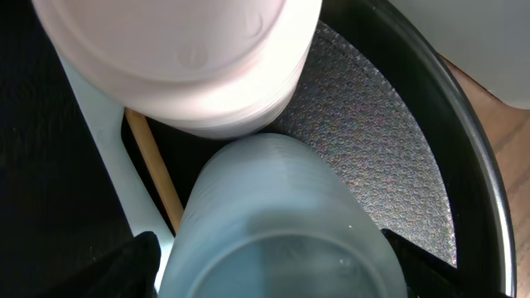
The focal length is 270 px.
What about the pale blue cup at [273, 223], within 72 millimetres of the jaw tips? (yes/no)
yes
